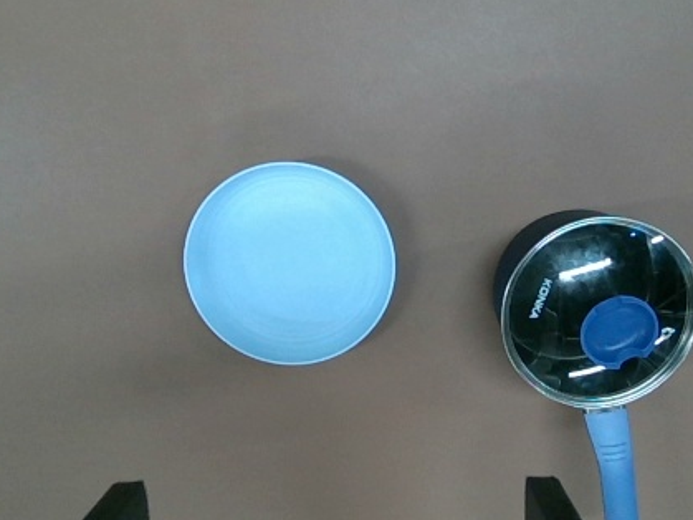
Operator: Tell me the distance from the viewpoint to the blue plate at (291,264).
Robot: 63.0 cm
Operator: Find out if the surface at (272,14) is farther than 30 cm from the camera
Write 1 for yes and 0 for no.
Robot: 1
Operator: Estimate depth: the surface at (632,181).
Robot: 59.0 cm
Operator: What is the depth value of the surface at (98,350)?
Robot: 65.9 cm
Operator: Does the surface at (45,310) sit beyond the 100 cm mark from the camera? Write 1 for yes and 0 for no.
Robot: 0
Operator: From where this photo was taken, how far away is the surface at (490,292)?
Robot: 62.4 cm
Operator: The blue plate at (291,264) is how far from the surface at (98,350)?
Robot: 21.8 cm
